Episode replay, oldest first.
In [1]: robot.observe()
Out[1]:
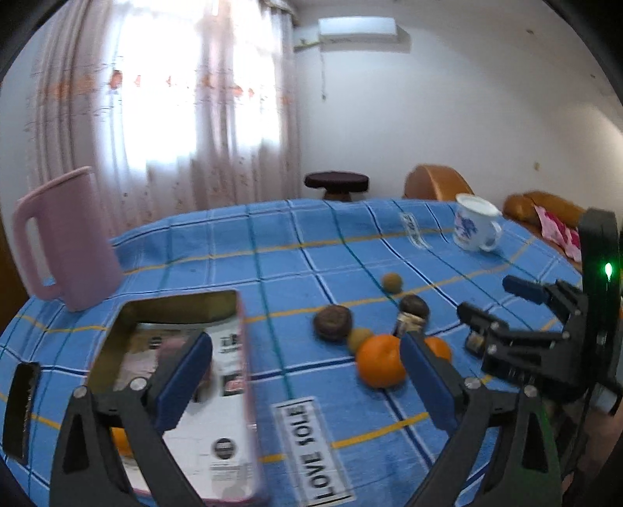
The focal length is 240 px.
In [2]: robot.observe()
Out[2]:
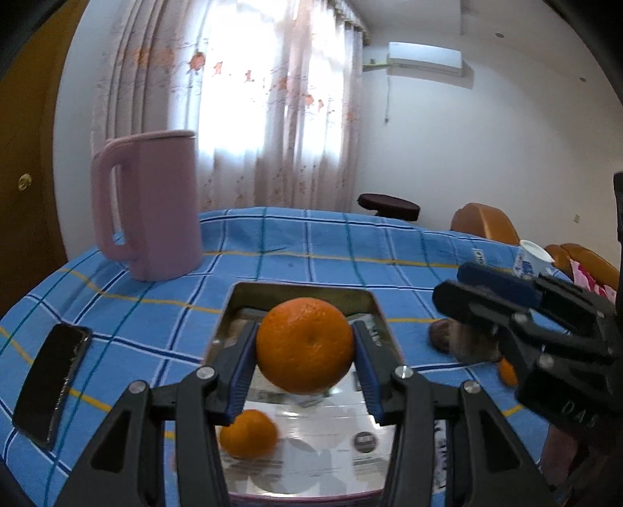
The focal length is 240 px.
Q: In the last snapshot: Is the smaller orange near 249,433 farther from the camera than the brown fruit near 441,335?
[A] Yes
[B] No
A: [B] No
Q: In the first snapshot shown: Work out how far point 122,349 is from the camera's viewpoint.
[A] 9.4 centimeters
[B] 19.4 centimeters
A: [B] 19.4 centimeters
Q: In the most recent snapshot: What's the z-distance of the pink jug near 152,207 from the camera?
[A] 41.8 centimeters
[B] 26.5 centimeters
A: [B] 26.5 centimeters
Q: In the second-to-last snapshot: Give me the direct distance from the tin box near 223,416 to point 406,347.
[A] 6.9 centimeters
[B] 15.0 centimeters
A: [B] 15.0 centimeters
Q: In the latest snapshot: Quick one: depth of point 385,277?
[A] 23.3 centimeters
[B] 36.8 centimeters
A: [B] 36.8 centimeters
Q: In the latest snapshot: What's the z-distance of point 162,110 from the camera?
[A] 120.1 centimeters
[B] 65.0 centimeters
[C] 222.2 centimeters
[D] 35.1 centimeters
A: [B] 65.0 centimeters
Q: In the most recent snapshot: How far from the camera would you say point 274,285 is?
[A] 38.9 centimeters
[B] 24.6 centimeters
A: [B] 24.6 centimeters
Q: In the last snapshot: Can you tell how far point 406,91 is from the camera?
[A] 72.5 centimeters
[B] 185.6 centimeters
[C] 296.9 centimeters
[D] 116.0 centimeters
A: [B] 185.6 centimeters
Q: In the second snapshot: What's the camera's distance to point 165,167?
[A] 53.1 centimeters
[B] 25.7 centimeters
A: [B] 25.7 centimeters
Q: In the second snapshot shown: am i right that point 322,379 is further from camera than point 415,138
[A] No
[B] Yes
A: [A] No
